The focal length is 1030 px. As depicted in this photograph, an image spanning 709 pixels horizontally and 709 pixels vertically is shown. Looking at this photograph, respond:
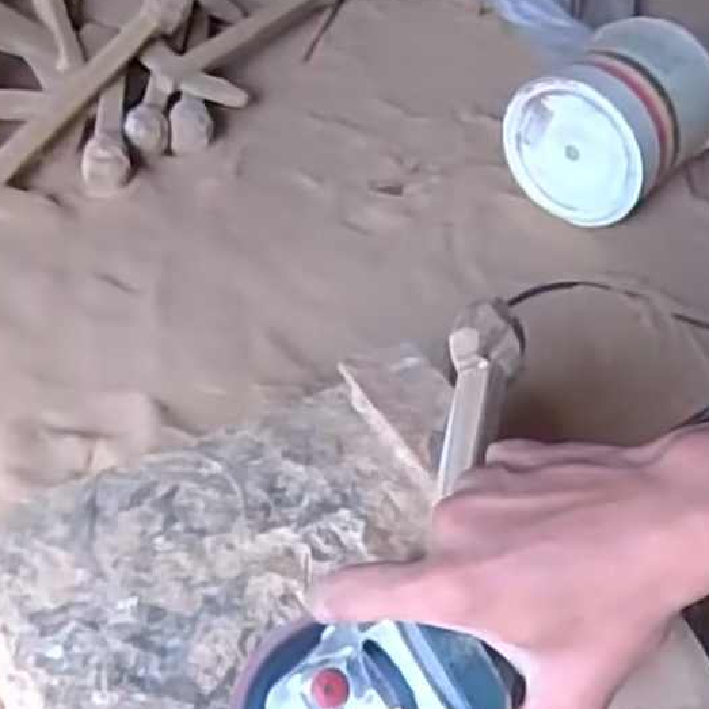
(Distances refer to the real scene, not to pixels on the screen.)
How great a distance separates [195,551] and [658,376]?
552mm

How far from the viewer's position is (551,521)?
1.247ft

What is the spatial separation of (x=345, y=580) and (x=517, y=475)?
0.08m

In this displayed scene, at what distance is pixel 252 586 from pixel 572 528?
268 mm

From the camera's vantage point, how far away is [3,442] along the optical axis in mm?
854

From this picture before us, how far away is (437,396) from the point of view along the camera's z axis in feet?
2.32

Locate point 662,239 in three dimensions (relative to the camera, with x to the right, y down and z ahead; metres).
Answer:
(0.347, -0.130, 1.135)

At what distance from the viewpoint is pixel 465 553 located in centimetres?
38.1

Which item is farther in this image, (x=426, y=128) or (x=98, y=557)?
(x=426, y=128)

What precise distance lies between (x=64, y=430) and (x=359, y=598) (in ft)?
1.77

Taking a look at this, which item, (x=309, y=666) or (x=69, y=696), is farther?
(x=69, y=696)

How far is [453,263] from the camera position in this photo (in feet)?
3.57

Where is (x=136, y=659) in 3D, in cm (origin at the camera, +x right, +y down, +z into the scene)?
(-11.6, 16.3, 55.9)

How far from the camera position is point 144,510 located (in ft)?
2.06

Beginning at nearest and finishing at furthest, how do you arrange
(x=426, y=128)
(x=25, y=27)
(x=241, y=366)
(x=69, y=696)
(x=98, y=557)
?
(x=69, y=696) < (x=98, y=557) < (x=241, y=366) < (x=25, y=27) < (x=426, y=128)

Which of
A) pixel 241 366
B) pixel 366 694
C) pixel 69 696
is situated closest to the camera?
pixel 366 694

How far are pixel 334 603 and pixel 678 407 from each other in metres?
0.66

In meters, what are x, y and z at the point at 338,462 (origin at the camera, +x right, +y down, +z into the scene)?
(-0.010, 0.070, 0.667)

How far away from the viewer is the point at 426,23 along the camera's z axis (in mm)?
1423

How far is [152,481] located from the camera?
2.112 feet

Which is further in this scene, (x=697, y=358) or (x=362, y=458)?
(x=697, y=358)

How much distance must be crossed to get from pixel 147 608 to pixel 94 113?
0.73 metres

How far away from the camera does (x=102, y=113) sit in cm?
115.7
